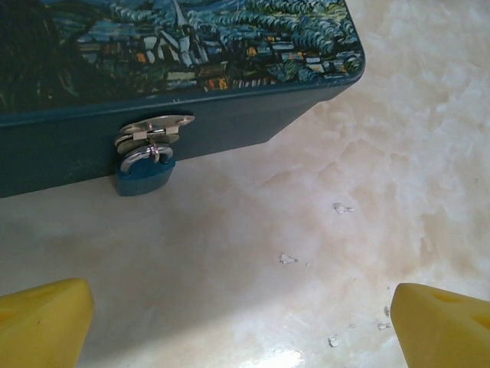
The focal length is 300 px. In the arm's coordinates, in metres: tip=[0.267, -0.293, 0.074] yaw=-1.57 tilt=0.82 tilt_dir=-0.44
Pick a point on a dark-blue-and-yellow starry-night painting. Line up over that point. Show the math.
Dark-blue-and-yellow starry-night painting: at (72, 53)
Going straight down, the gripper lands at: (190, 286)
Gap right in the picture ≈ -0.055 m
Gap up in the picture ≈ 0.060 m
Picture right, in the arm's axes = (cos(yaw), sin(yaw)) = (cos(-1.57), sin(-1.57)) = (0.001, -1.000)
Picture up, in the arm's axes = (-sin(yaw), cos(yaw)) = (1.000, 0.001)
Move = gap right * picture right + gap up * picture up = -0.055 * (0.001, -1.000) + 0.060 * (1.000, 0.001) = (0.060, 0.055) m
Goal = tip + move = (0.267, -0.293) + (0.060, 0.055) = (0.327, -0.238) m
Distance to move = sqrt(0.060^2 + 0.055^2) = 0.081 m
Lined up to begin with (within 0.02 m)? 0.081 >= 0.02, so no
